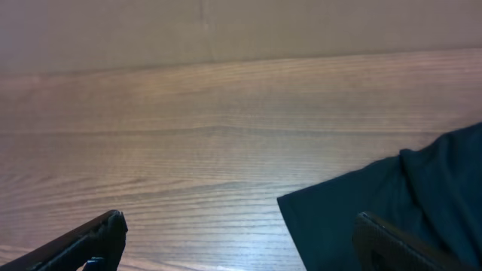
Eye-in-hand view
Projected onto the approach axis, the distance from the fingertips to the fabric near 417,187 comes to 7.0 in.
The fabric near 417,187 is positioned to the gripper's right.
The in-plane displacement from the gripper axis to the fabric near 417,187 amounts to 8.8 in to the right and 4.6 in down.
